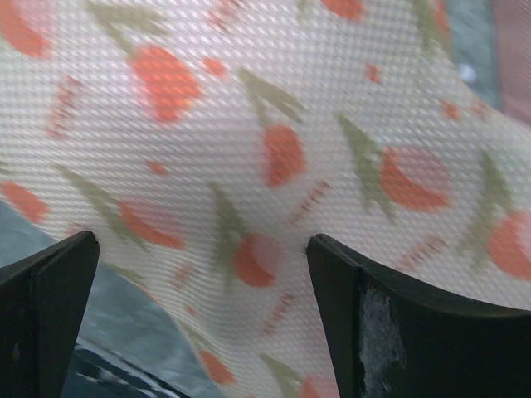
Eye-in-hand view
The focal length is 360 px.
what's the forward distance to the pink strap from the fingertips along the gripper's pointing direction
78 mm.

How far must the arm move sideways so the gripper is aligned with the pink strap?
Probably 144 mm to the right.

